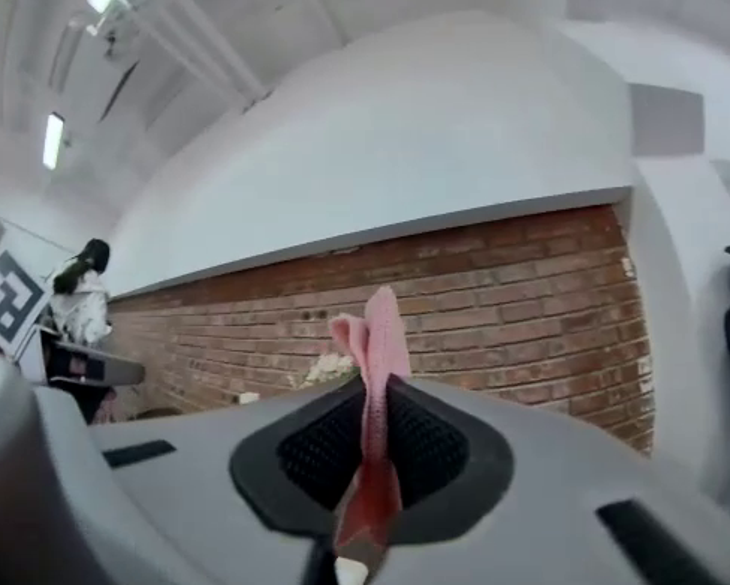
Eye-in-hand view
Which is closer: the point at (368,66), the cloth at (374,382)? the cloth at (374,382)
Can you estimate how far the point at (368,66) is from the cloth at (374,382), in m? 1.488 m
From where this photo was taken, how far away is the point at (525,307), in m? 0.565 m
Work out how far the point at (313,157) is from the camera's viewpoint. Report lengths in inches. 32.8 in
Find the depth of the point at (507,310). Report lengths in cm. 58.5 cm
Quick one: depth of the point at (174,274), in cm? 111.2 cm
